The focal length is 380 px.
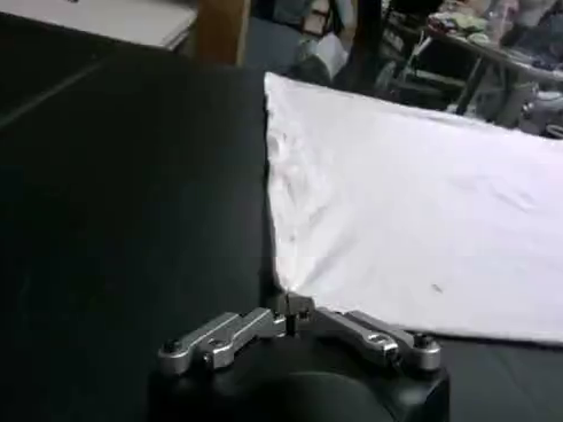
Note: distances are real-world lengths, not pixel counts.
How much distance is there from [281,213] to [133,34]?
1.918ft

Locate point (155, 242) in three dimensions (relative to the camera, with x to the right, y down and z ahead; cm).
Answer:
(-8.5, 2.1, 25.3)

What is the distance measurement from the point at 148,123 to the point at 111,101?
0.06 meters

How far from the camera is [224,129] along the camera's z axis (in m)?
0.42

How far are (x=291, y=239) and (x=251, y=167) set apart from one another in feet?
0.39

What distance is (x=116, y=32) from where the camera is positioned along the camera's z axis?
675 mm

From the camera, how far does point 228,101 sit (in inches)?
19.49

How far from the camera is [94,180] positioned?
0.29m

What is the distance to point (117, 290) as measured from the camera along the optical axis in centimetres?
21.4

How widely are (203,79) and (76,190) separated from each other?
31.7cm

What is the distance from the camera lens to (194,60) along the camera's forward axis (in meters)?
0.60

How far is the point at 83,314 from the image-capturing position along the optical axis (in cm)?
19.7

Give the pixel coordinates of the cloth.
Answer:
[299,270]

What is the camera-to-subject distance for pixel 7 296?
0.637ft

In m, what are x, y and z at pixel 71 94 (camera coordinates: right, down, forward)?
(-0.230, -0.128, 0.405)

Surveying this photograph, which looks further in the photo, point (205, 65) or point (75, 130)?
point (205, 65)

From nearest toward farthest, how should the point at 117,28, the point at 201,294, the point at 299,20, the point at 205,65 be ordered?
the point at 201,294 < the point at 205,65 < the point at 117,28 < the point at 299,20

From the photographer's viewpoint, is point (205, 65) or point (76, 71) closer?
point (76, 71)
